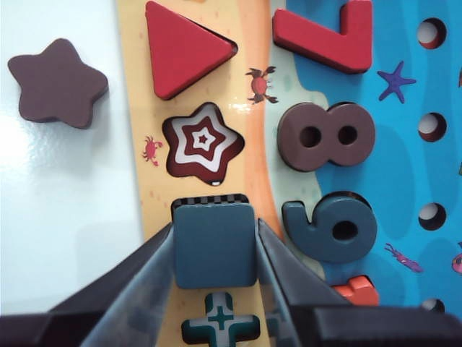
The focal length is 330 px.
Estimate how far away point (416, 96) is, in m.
0.13
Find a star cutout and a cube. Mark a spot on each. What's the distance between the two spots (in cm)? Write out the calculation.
Star cutout: pixel (205, 150), depth ≈ 13.5 cm
Cube: pixel (215, 243), depth ≈ 12.0 cm
Difference across the image ≈ 3.6 cm
Depth difference = 13.5 - 12.0 = 1.5 cm
Straight-line distance = √(difference across the image² + depth difference²) = √(3.6² + 1.5²) = 3.9 cm
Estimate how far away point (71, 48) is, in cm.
11.7
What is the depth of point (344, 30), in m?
0.12
